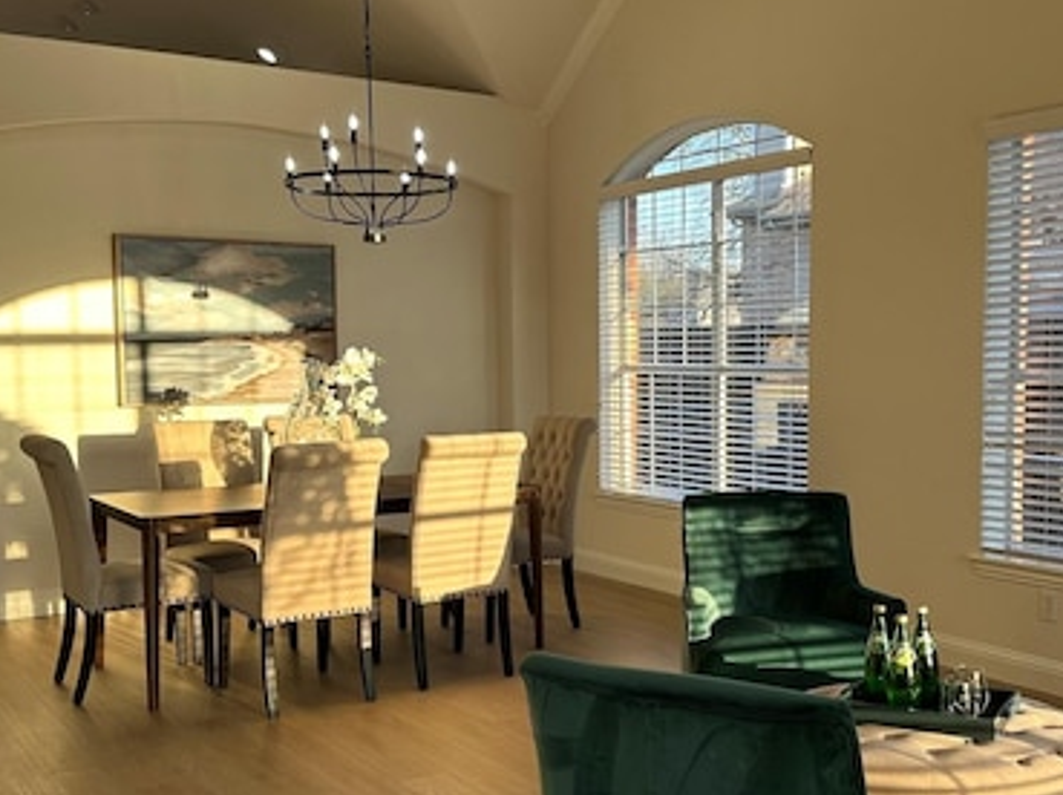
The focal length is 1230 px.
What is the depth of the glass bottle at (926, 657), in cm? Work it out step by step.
Edge pixels: (922, 605), (931, 709)
Physical size ≈ 28.4 cm
Apparent size = √((931 − 922)² + (709 − 605)²) = 104 px
Depth = focal length × physical size ÷ apparent size = 1230 × 28.4 ÷ 104 = 335.9 cm
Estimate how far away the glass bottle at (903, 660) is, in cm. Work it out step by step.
Edge pixels: (903, 612), (903, 708)
Physical size ≈ 25.6 cm
Apparent size = 708 − 612 = 96 px
Depth = focal length × physical size ÷ apparent size = 1230 × 25.6 ÷ 96 = 328.0 cm
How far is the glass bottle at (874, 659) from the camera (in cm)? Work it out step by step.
Edge pixels: (876, 603), (871, 703)
Physical size ≈ 27.5 cm
Apparent size = √((876 − 871)² + (703 − 603)²) = 100 px
Depth = focal length × physical size ÷ apparent size = 1230 × 27.5 ÷ 100 = 338.2 cm
